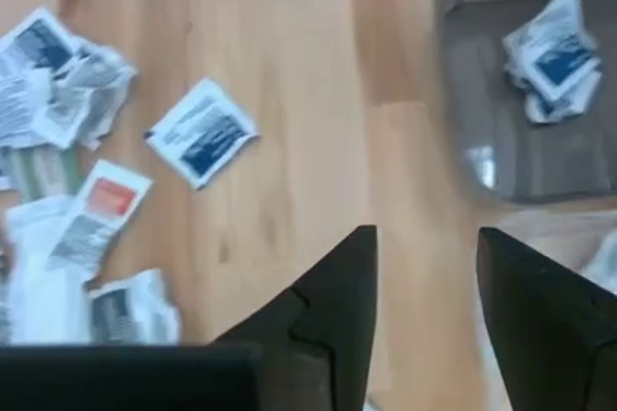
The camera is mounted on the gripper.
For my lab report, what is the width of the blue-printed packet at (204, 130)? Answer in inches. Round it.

I'd say 2 inches.

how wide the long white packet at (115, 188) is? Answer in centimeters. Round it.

Maybe 3 centimeters.

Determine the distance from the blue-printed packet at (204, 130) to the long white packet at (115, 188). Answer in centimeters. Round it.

Roughly 6 centimeters.

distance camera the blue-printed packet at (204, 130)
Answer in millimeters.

Maybe 266 millimeters.

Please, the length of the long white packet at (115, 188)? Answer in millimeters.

Approximately 56 millimeters.

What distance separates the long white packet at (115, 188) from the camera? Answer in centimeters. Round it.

Roughly 26 centimeters from the viewpoint.

